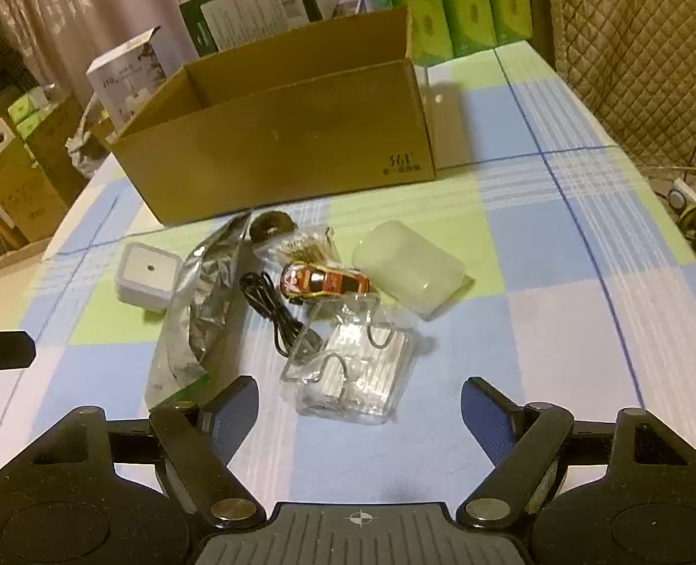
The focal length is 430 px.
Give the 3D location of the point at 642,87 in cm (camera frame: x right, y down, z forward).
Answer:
(58.3, -39.0, 65.4)

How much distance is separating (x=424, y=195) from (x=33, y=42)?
212.6cm

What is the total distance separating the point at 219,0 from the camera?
20.60 inches

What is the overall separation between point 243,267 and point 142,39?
535mm

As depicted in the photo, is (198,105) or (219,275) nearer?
(219,275)

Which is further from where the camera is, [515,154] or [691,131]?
[691,131]

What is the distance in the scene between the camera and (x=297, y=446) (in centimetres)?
26.9

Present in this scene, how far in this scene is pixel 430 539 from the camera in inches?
2.02

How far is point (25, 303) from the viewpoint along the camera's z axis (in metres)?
0.500

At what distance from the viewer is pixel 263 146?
1.317 feet

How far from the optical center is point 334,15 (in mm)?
641

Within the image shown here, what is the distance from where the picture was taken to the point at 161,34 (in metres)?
0.637

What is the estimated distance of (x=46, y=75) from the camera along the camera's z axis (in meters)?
1.530

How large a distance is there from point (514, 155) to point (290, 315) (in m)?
0.277

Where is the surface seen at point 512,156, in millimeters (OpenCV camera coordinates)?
(168, -130, 410)

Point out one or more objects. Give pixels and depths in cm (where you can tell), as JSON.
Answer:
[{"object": "translucent case", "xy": [407, 271], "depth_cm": 31.6}, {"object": "clear plastic packet", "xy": [356, 373]}, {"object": "black cable", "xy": [272, 309]}, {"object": "toy car", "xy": [324, 280], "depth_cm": 31.6}]

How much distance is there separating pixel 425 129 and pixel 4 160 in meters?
1.417

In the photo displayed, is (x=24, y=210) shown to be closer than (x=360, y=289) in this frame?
No
